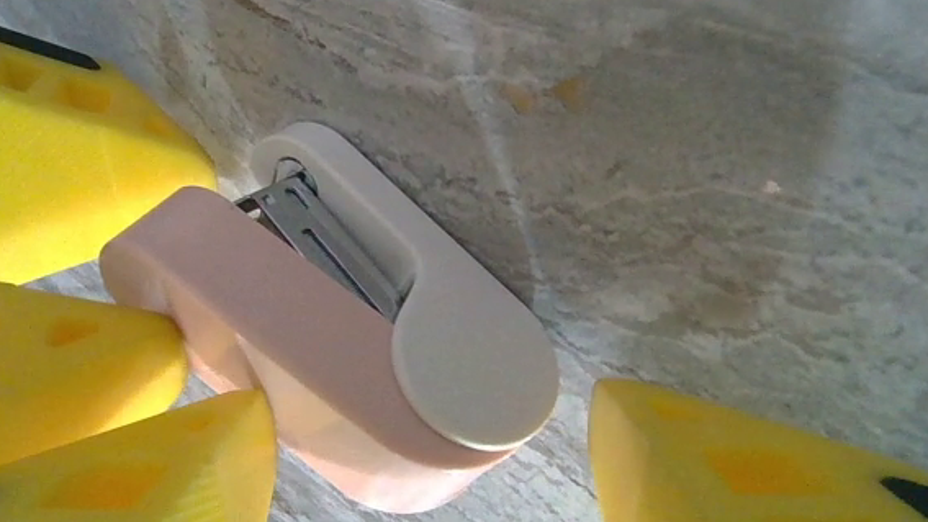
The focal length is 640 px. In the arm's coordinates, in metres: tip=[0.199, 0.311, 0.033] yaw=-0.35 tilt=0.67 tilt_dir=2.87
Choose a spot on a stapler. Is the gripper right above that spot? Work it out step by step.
Stapler: at (324, 351)
Going straight down, the gripper lands at: (433, 414)
Gap right in the image: about -0.011 m
Gap up in the image: about 0.013 m
Image right, in the arm's axes = (cos(yaw), sin(yaw)) = (cos(-0.35), sin(-0.35)) = (0.939, -0.343)
Image up, in the arm's axes = (-sin(yaw), cos(yaw)) = (0.343, 0.939)
Move = gap right * image right + gap up * image up = -0.011 * (0.939, -0.343) + 0.013 * (0.343, 0.939) = (-0.006, 0.016) m
Target = tip + move = (0.199, 0.311) + (-0.006, 0.016) = (0.193, 0.327) m
Length of the move = sqrt((-0.006)^2 + 0.016^2) = 0.017 m
Lined up (within 0.02 m)? 0.017 < 0.02, so yes
